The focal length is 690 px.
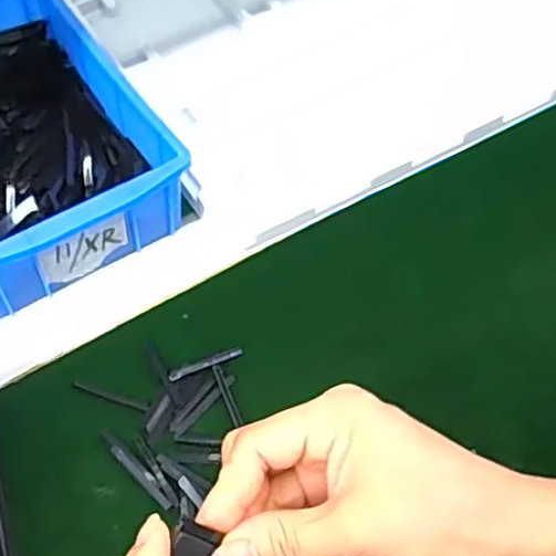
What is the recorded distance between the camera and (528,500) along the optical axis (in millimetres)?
251

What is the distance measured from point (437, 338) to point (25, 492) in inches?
9.21

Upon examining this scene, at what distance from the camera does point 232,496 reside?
0.823ft

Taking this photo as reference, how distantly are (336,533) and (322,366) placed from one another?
144 millimetres

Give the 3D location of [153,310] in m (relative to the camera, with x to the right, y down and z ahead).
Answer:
(-0.071, 0.018, 0.384)

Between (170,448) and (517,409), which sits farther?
(517,409)

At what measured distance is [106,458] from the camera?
33.1 cm

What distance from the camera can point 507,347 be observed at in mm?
393

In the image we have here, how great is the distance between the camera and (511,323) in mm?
401

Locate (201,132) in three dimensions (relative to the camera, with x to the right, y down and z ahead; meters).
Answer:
(-0.051, -0.092, 0.457)

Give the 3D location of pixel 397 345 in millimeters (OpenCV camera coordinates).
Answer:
(64, 38, 391)

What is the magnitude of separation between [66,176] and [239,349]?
15.2 cm

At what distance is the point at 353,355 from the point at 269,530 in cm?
15.2

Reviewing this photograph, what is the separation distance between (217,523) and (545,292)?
0.250 m

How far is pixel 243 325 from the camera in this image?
0.382 m

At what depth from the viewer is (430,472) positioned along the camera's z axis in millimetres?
245

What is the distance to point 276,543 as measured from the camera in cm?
24.2

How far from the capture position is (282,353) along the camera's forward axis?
37.7 cm

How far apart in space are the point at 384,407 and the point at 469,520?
0.162ft
